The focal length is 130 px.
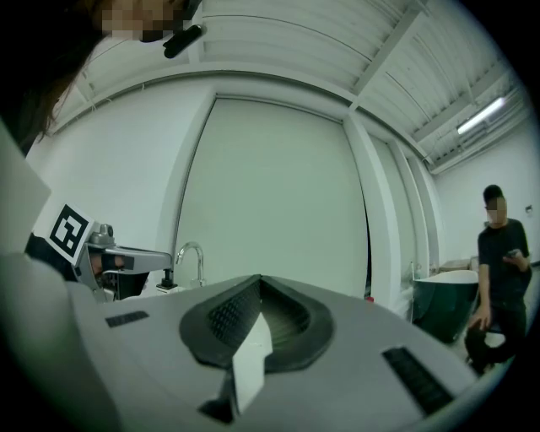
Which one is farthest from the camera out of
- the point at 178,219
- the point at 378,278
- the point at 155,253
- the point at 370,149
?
the point at 370,149

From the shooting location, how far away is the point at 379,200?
0.899 m

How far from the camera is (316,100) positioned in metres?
1.087

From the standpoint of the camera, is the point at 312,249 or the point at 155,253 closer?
the point at 155,253

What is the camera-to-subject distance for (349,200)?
1019mm

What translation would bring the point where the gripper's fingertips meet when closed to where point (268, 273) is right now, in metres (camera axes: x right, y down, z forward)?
(0.026, 0.311, 0.637)

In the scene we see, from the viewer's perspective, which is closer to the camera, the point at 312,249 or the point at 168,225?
the point at 168,225

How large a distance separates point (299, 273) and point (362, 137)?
1.483 metres

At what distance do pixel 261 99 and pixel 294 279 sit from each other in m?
1.696

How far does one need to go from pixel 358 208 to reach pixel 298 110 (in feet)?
4.051

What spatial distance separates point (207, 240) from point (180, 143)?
24.59 inches

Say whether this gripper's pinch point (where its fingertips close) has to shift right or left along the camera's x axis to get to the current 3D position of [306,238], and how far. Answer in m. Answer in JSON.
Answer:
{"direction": "right", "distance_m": 0.290}

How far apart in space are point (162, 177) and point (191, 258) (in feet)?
1.590

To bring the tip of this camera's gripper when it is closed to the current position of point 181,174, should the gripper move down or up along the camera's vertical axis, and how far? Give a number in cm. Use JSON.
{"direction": "up", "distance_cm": 31.5}

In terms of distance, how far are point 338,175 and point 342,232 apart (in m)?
0.517

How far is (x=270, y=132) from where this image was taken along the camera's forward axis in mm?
1009

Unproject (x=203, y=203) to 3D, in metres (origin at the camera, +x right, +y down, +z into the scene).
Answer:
(-0.386, -0.068, 0.751)

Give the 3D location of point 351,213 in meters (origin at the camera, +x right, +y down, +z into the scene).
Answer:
(0.746, -0.014, 0.992)

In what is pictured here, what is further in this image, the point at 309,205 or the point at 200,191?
the point at 309,205

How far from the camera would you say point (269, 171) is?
90.5 centimetres

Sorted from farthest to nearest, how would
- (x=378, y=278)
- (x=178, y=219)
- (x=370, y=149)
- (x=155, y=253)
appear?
(x=370, y=149) > (x=378, y=278) > (x=178, y=219) > (x=155, y=253)

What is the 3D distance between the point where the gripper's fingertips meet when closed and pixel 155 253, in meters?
0.168

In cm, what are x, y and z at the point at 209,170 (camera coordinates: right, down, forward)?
(-38.5, -30.7, 81.3)

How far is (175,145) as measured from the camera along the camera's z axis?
2.083 ft

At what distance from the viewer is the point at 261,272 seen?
0.737 meters

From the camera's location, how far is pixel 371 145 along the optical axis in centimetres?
104.9

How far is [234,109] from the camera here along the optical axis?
1.014 m
